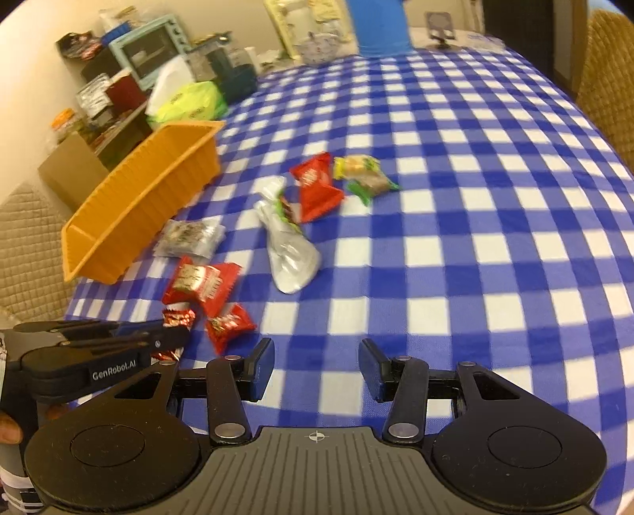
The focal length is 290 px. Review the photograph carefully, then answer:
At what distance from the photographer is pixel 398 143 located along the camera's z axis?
0.991 feet

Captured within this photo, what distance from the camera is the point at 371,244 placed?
0.24 m

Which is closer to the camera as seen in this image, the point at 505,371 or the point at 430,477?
the point at 430,477

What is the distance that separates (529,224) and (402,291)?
0.13 metres

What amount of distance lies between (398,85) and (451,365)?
0.42 metres

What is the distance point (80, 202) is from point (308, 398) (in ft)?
3.90

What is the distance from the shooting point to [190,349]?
23.1 cm

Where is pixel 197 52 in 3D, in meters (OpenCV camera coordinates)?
(-0.236, -0.445, 0.436)

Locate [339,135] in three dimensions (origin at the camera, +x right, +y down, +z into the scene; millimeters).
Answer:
(30, -172, 340)

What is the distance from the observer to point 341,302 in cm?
21.4

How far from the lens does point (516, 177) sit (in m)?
0.23

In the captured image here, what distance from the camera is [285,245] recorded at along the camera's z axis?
9.50 inches

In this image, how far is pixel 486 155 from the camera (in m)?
0.26

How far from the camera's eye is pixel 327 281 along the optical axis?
0.747ft

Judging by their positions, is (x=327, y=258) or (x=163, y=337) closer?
(x=163, y=337)

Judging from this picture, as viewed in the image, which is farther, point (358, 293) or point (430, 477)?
point (358, 293)

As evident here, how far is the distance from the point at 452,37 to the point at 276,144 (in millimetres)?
465

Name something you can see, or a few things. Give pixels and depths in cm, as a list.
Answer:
- toaster oven (148, 49): 86.6 cm
